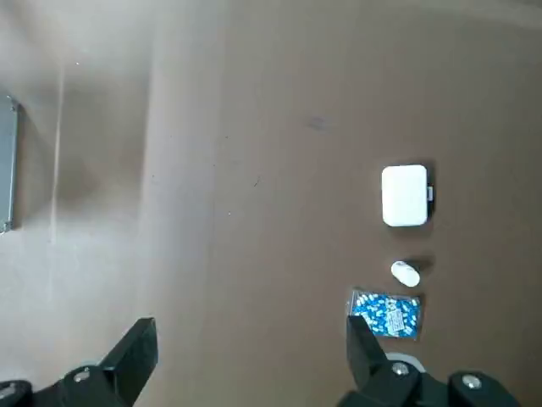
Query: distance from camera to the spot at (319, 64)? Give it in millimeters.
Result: 587mm
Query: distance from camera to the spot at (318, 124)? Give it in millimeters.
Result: 599mm
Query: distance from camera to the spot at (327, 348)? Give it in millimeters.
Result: 646mm
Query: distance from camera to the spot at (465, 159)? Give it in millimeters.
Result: 607mm
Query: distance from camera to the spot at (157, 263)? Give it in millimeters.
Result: 626mm
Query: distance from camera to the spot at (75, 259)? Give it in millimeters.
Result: 625mm
